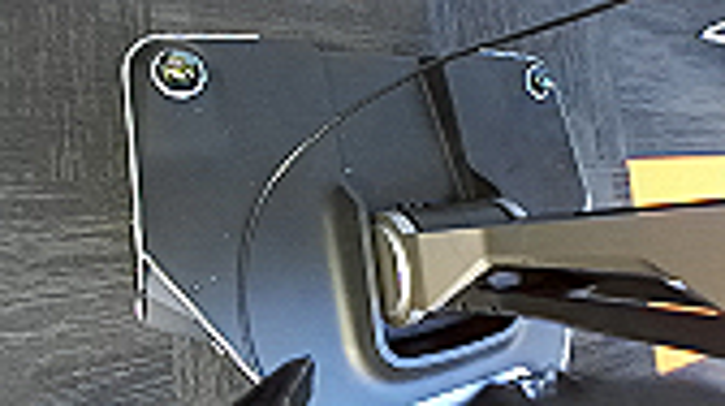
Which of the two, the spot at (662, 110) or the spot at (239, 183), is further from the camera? the spot at (662, 110)
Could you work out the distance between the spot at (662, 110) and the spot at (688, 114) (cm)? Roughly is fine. about 13 cm
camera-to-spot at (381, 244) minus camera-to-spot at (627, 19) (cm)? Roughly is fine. about -76 cm
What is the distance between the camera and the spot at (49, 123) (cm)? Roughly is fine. about 59 cm
